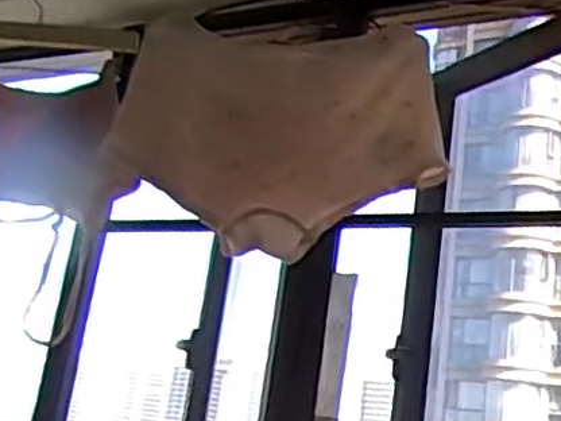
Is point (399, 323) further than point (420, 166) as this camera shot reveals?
Yes

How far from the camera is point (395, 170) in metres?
0.778

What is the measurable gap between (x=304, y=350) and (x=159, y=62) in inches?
24.72

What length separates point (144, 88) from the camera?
77.1 cm

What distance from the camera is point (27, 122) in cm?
117.0

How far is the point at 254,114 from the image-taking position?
779mm

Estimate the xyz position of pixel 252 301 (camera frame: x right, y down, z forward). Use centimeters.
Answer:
(-6.2, 20.6, 186.8)

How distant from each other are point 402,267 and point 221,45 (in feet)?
2.685

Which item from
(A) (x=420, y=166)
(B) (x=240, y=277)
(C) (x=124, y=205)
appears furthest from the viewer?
(B) (x=240, y=277)

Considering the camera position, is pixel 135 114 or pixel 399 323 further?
pixel 399 323

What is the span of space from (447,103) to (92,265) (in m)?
0.751

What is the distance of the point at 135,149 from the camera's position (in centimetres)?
78.1

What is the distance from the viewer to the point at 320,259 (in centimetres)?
130.9

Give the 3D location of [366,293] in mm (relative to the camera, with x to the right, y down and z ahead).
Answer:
(150, 145, 1431)

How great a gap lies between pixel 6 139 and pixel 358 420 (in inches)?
27.47

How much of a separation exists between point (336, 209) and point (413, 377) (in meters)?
0.740

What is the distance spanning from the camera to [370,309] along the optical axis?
56.36 inches

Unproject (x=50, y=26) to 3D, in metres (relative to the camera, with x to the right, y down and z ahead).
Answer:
(-0.296, -0.238, 1.094)

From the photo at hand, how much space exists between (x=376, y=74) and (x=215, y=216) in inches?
8.34

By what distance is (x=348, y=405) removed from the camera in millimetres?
1334

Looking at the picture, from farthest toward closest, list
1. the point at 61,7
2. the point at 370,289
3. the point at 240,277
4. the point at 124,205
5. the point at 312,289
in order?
the point at 240,277, the point at 124,205, the point at 370,289, the point at 312,289, the point at 61,7

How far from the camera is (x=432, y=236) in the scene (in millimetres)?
1540

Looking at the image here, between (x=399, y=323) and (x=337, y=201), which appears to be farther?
(x=399, y=323)
